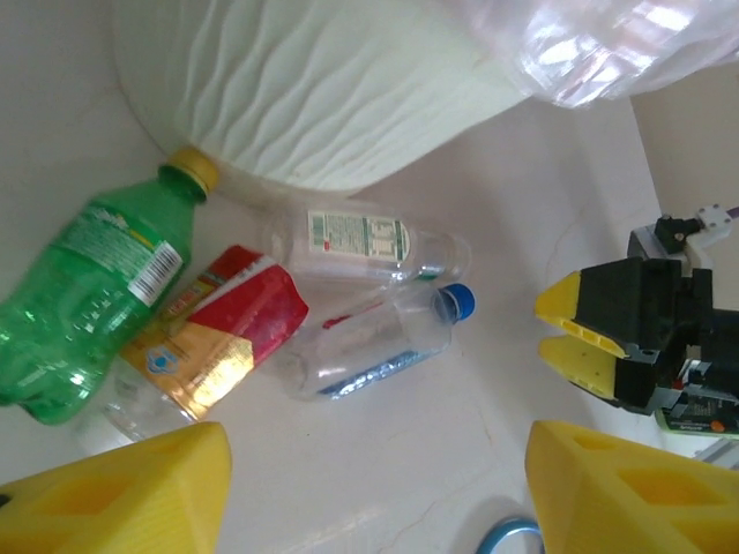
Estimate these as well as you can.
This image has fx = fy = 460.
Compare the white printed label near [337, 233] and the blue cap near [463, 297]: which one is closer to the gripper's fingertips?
white printed label
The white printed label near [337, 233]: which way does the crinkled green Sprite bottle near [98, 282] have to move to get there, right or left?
right
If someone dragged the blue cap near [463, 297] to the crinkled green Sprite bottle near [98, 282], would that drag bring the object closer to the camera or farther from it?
closer
